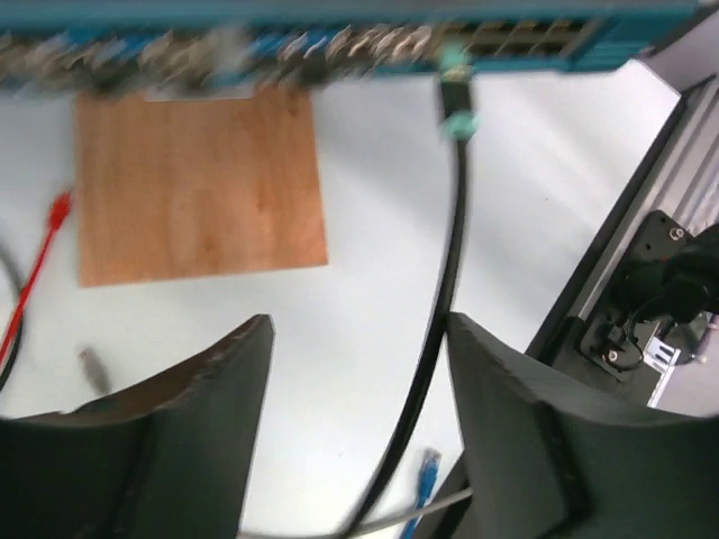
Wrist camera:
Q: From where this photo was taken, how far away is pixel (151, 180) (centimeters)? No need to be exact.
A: 41 centimeters
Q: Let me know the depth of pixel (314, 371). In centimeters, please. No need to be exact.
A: 42 centimeters
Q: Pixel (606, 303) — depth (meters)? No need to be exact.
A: 0.47 meters
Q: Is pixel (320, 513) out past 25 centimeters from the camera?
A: Yes
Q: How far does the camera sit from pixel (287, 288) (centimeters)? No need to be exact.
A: 42 centimeters
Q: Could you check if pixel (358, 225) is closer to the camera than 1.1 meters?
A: Yes
